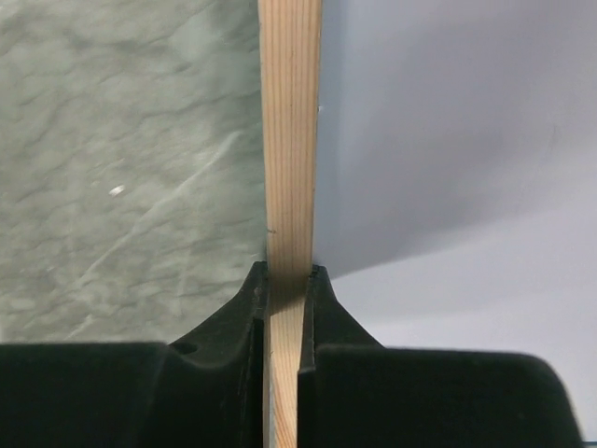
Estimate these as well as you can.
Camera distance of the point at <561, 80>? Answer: 119 millimeters
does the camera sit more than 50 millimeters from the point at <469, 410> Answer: no
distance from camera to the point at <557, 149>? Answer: 132 millimeters
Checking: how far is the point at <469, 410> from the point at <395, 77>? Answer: 106 millimeters
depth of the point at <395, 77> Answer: 117 millimeters
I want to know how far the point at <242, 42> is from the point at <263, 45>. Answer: 19 millimeters
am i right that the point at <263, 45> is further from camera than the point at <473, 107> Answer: no
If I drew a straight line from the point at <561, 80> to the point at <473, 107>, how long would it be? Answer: 27 millimeters
